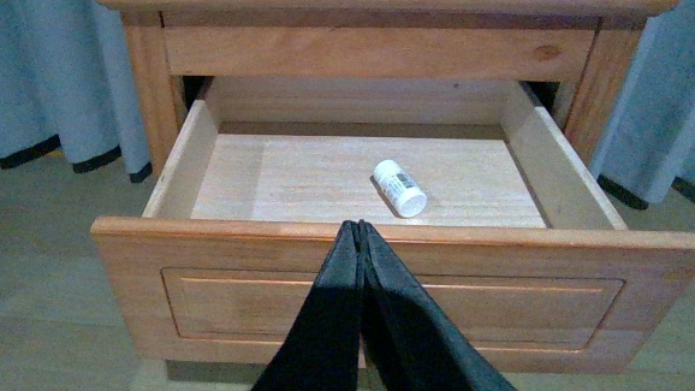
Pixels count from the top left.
Input: What's the sideways correction so the jaws line up with the open drawer located at 285,179? Roughly is fine.
Output: Left 33 mm
Input: How far must the end effector move forward until its tips are level with the open drawer located at 285,179? Roughly is fine.
Output: Roughly 323 mm
